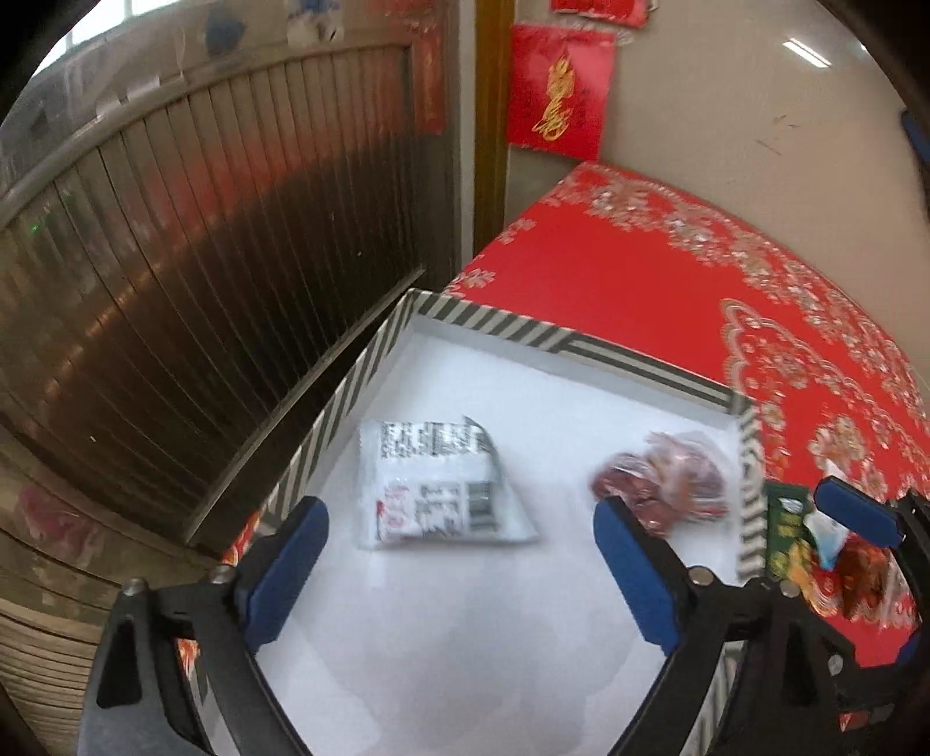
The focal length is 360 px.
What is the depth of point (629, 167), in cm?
46.6
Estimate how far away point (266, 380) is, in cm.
39.8
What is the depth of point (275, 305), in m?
0.363
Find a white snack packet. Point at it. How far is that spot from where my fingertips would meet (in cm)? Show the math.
Where the fingertips would meet: at (458, 493), depth ≈ 13.1 cm
White snack packet: at (430, 481), depth ≈ 15.0 cm
Forward = object depth − fingertip depth = 15.0 − 13.1 = 1.9 cm
Right of the fingertips ≈ -1.2 cm
Down from the fingertips ≈ 0.0 cm
Straight-line distance = √(forward² + right² + down²) = √(1.9² + (-1.2)² + 0.0²) = 2.2 cm
